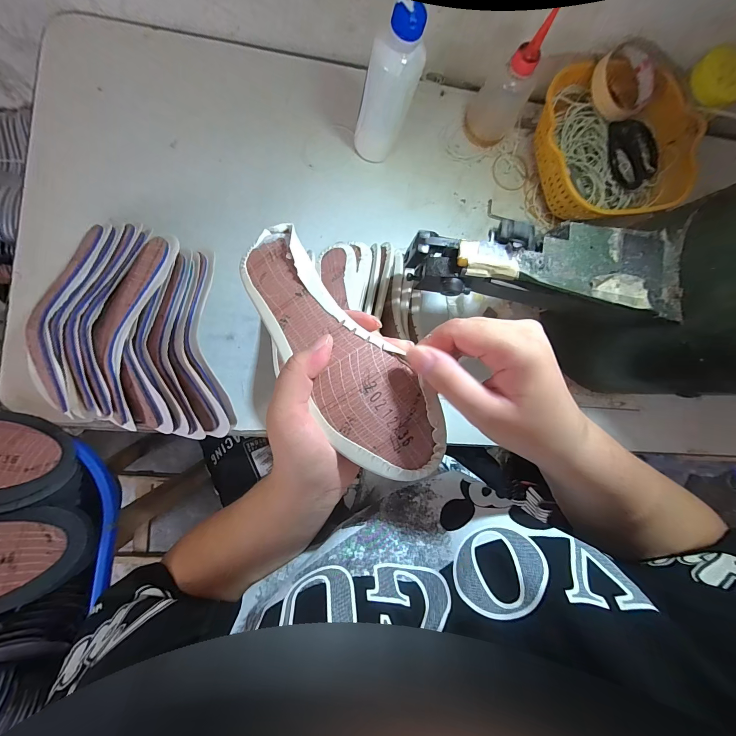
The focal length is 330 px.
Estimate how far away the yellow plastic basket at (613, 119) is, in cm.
46.6
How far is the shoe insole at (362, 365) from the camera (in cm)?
23.6
